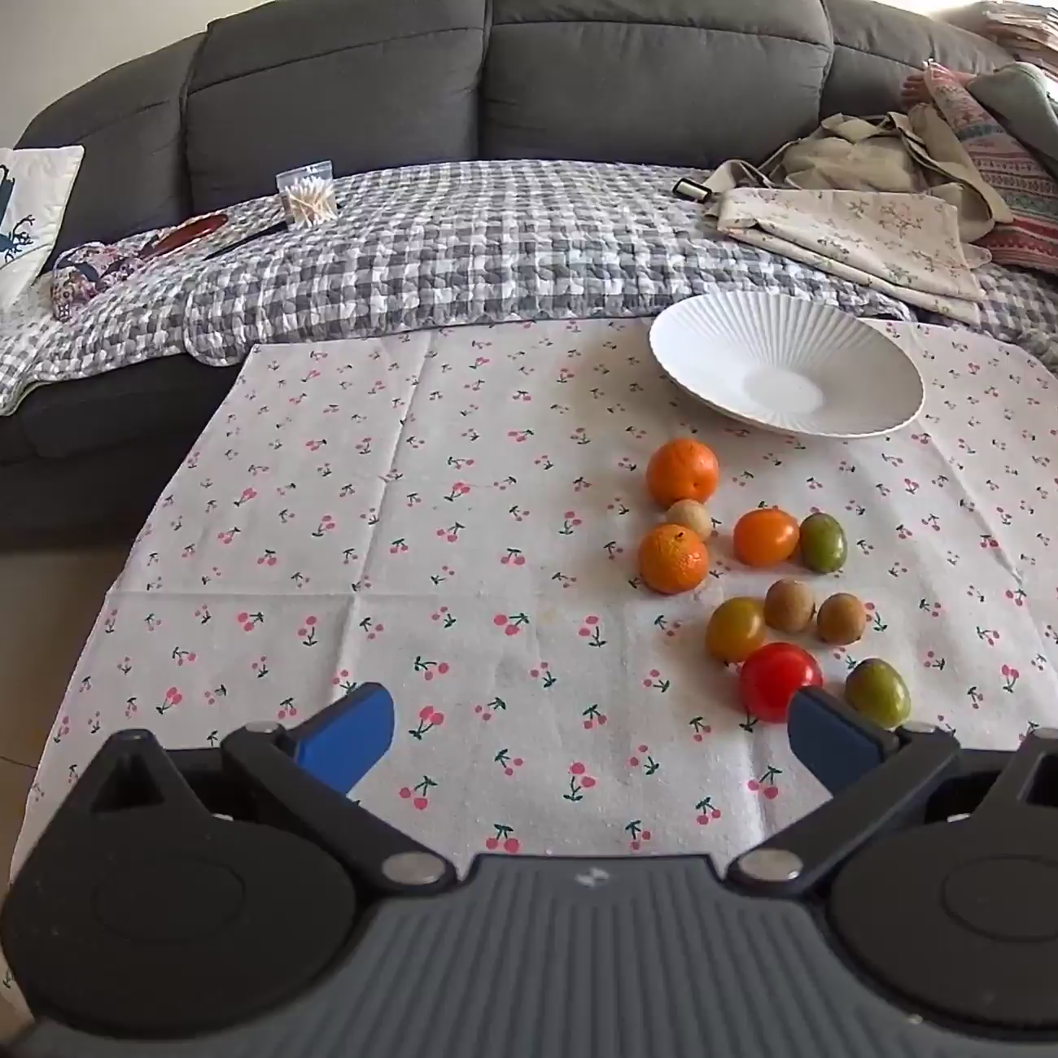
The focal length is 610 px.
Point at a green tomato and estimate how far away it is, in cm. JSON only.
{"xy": [823, 541], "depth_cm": 32.4}
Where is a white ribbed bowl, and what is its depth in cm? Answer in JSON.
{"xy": [777, 361], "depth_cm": 47.7}
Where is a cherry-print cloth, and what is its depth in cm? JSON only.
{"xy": [420, 512], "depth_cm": 36.7}
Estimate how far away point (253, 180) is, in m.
0.818
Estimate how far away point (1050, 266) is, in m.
0.557
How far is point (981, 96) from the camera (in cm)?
56.5
